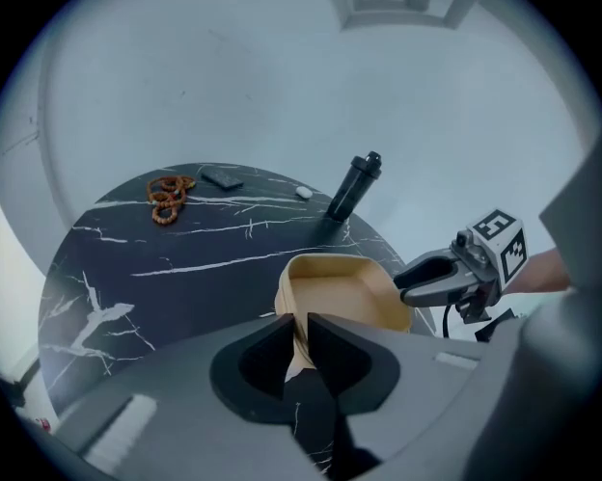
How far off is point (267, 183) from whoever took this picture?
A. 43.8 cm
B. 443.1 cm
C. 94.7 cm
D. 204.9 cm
A. 43.8 cm
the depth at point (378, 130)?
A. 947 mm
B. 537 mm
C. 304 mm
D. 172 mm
B. 537 mm
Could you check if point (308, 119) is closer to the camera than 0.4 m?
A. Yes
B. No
B. No
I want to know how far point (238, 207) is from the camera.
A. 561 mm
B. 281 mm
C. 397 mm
B. 281 mm
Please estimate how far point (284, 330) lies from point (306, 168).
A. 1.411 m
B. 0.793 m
B. 0.793 m
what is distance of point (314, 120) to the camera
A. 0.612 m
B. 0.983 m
A. 0.612 m
